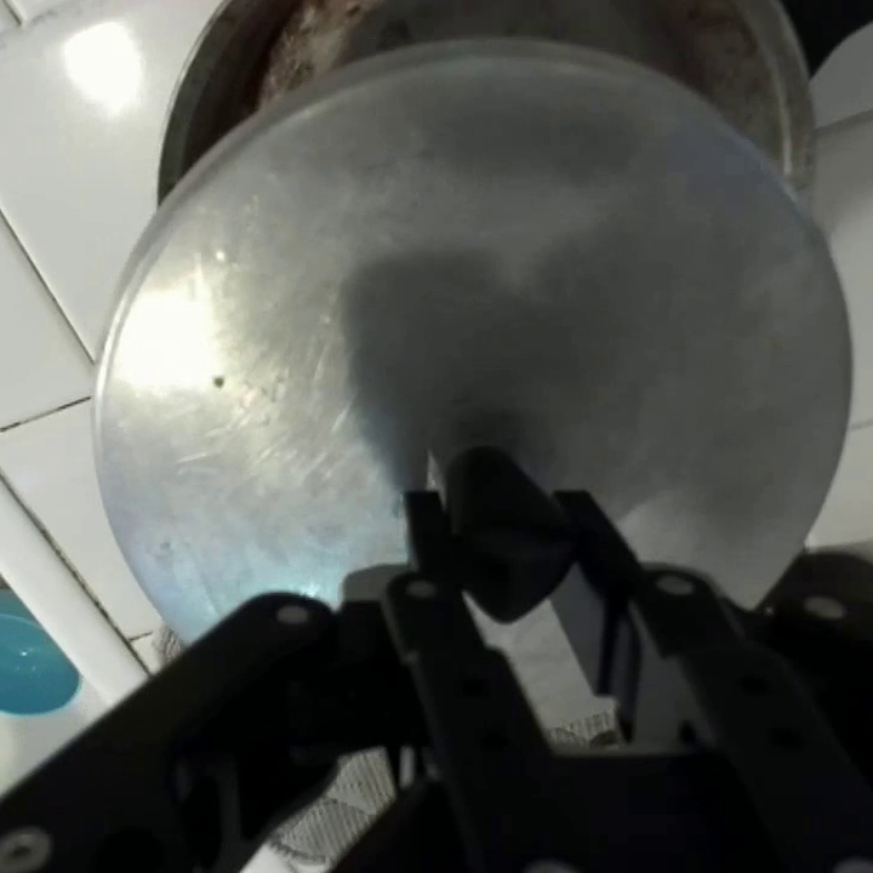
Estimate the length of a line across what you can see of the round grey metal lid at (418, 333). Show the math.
True size ~ 13.7 cm
Endpoints: (107, 354), (843, 305)
Size in pixels = sqrt((843 - 107)**2 + (354 - 305)**2) = 738 px
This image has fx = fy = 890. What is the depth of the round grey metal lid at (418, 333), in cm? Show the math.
Distance = focal length * true size / size in pixels = 890 * 13.7 / 738 = 16.5 cm
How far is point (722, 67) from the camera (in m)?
0.203
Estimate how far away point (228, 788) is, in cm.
10.1
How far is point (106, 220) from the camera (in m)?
0.283
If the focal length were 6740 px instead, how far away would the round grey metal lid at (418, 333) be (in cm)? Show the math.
Distance = focal length * true size / size in pixels = 6740 * 13.7 / 738 = 125.1 cm
